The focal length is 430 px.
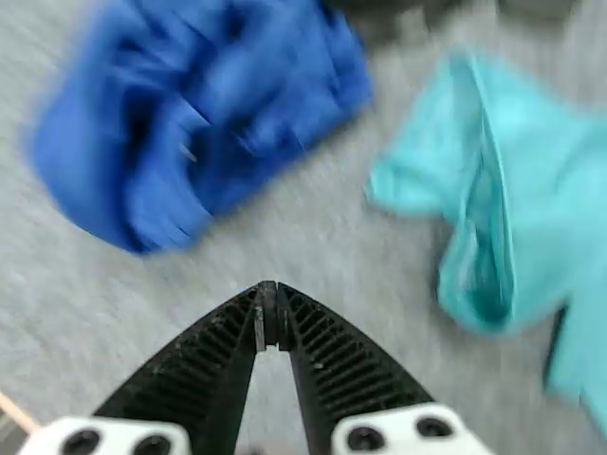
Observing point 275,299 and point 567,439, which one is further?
point 567,439

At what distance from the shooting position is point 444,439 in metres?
0.072

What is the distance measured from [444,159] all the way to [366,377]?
0.590ft

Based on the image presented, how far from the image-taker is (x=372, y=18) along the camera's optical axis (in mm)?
240

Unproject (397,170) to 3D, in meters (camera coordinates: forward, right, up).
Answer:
(0.245, 0.061, 0.030)

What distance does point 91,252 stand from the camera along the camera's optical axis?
0.849 ft

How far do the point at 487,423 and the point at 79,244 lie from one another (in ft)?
0.900

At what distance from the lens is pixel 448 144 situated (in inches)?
9.50

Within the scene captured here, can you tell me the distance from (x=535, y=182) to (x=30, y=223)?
28.9 centimetres

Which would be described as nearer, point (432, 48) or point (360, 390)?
point (360, 390)

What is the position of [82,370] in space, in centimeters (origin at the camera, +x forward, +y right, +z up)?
(26.9, -13.0, -9.2)

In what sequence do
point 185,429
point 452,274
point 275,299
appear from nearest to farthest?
point 185,429 → point 275,299 → point 452,274

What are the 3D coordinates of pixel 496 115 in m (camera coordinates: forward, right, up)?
(0.234, 0.111, 0.058)

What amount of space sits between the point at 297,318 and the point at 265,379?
0.550ft

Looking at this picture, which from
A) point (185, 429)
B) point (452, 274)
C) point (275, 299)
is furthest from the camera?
point (452, 274)

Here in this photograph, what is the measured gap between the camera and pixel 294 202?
0.254m

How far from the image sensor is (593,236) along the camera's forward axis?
0.246 meters

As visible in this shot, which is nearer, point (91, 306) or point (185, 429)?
point (185, 429)

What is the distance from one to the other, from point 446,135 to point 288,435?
0.206 meters

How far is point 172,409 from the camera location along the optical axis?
81mm

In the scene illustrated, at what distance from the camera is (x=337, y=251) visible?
0.845ft

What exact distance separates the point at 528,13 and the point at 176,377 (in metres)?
0.262

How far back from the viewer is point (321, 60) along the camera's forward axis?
21.8 cm
